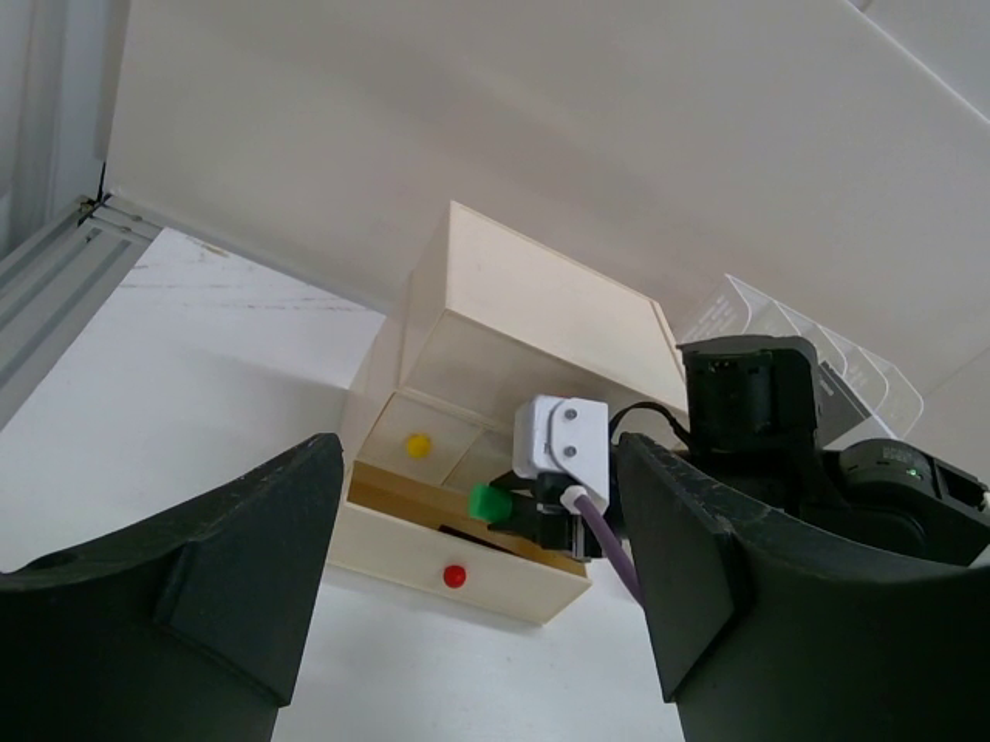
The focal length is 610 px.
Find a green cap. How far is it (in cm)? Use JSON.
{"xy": [489, 503], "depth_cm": 44.0}
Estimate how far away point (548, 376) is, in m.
0.428
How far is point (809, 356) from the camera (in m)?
0.319
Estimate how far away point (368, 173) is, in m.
0.687
